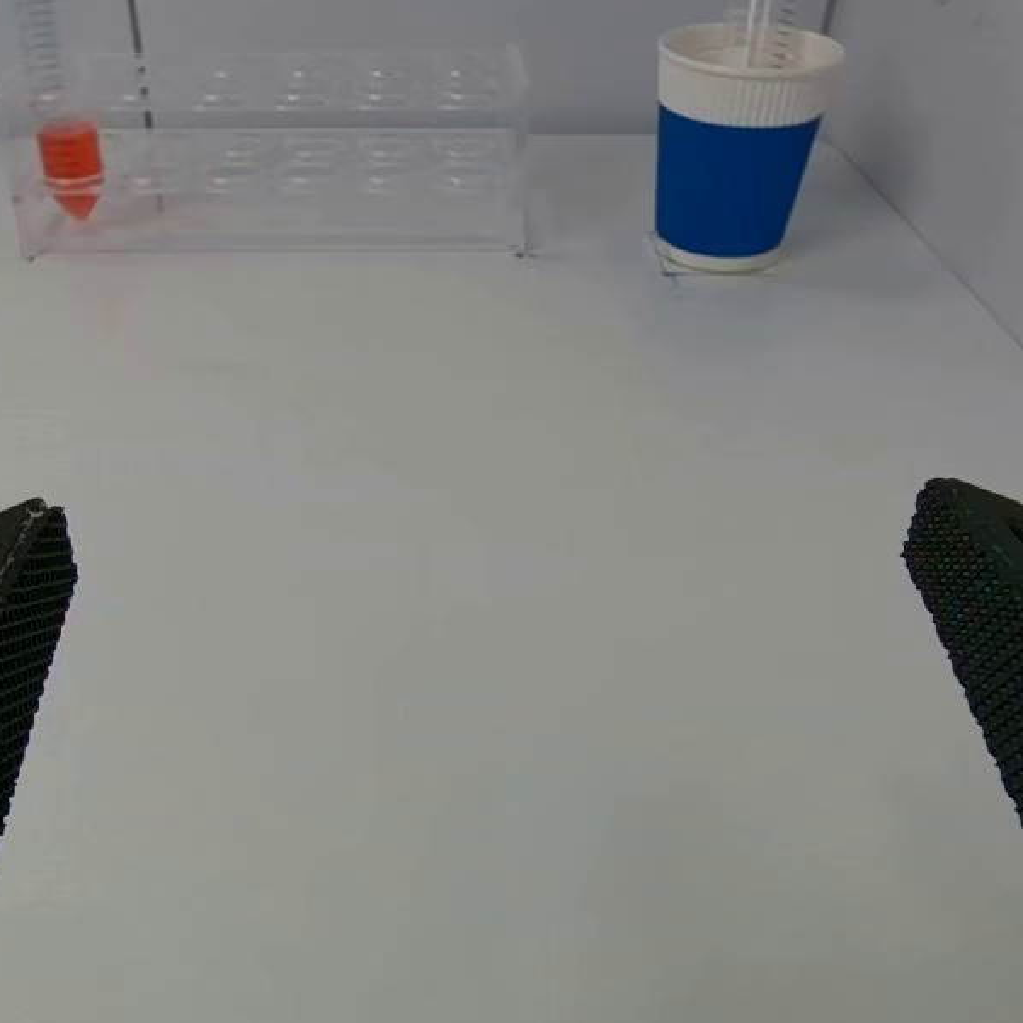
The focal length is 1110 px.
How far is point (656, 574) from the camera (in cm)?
33.8
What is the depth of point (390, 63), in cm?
64.4
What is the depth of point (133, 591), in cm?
33.2
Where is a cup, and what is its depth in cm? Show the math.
Position in the image: (741, 111)
Edge pixels: (745, 272), (751, 66)
Span in the image = √((751 − 745)² + (272 − 66)²) = 206 px
Physical span ≈ 8.9 cm
Distance from the camera = focal length × physical span / span in the image = 1110 × 8.9 / 206 = 48.0 cm
